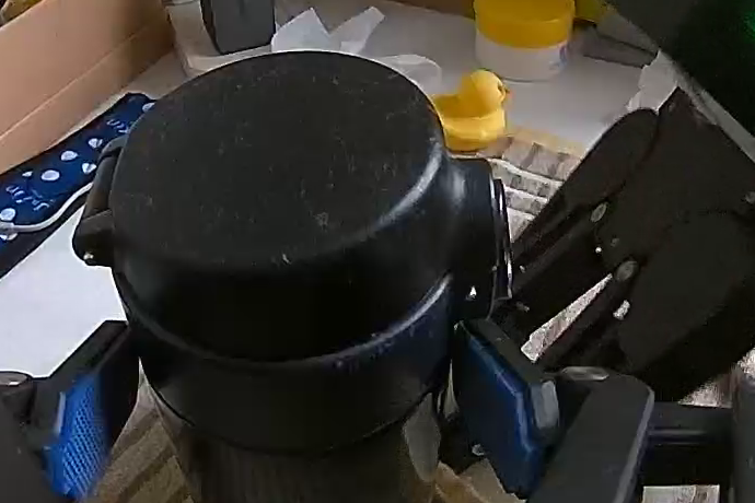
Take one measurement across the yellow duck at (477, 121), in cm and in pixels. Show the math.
Actual size: about 4.5 cm
Opposite edges: (464, 75), (486, 151)
Apparent size = sqrt((486 - 464)^2 + (151 - 75)^2) = 79 px
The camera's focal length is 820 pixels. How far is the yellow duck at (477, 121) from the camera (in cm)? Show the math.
Distance from the camera = focal length * actual size / apparent size = 820 * 4.5 / 79 = 46.7 cm
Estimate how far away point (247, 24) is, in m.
0.514
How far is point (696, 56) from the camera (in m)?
0.175
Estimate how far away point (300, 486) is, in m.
0.117
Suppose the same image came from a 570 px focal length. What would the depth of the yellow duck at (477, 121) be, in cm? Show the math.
Distance from the camera = focal length * actual size / apparent size = 570 * 4.5 / 79 = 32.5 cm
